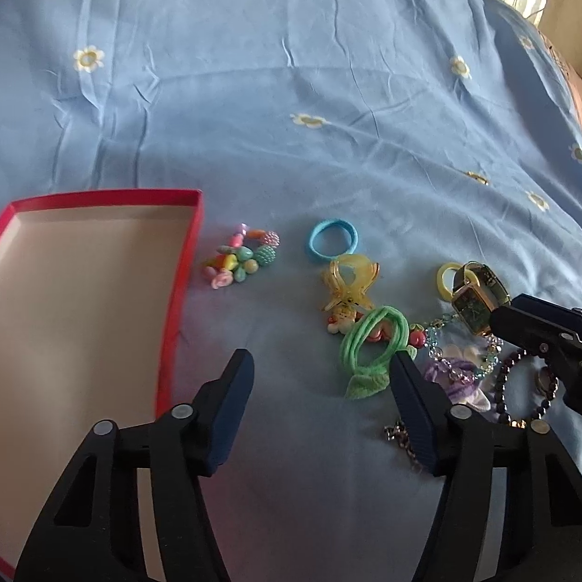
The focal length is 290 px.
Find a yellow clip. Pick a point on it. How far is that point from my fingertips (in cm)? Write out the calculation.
Where the fingertips would meet: pixel (320, 357), depth ≈ 13.1 cm
Yellow clip: pixel (348, 294), depth ≈ 16.2 cm
Forward = object depth - fingertip depth = 16.2 - 13.1 = 3.1 cm
Right of the fingertips ≈ 1.6 cm
Down from the fingertips ≈ -2.8 cm
Straight-line distance = sqrt(forward^2 + right^2 + down^2) = sqrt(3.1^2 + 1.6^2 + (-2.8)^2) = 4.5 cm
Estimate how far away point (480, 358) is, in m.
0.17
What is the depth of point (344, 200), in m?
0.22
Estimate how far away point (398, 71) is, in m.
0.35
